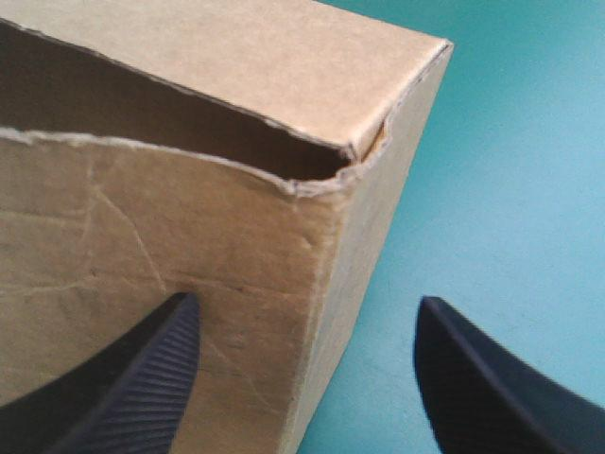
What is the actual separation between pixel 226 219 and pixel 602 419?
0.076m

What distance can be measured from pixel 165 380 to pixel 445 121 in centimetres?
30.8

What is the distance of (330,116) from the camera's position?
104 mm

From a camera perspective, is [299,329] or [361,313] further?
[361,313]

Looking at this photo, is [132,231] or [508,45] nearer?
[132,231]

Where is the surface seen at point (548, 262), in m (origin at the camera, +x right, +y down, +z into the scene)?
(0.156, 0.036, 0.298)

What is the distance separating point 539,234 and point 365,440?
0.566ft

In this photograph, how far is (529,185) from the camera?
0.325 meters

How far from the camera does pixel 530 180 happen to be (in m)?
0.328

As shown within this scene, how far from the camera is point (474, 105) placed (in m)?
0.361

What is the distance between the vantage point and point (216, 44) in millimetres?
135

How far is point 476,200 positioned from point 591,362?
0.380 feet

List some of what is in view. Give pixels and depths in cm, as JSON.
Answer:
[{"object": "wall", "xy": [190, 228], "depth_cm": 10.8}]

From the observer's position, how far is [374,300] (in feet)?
0.934

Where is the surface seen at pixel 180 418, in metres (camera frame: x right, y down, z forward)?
(-0.028, 0.049, 0.109)

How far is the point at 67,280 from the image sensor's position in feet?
0.417

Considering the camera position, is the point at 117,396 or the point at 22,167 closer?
the point at 117,396

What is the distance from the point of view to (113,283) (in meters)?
0.124
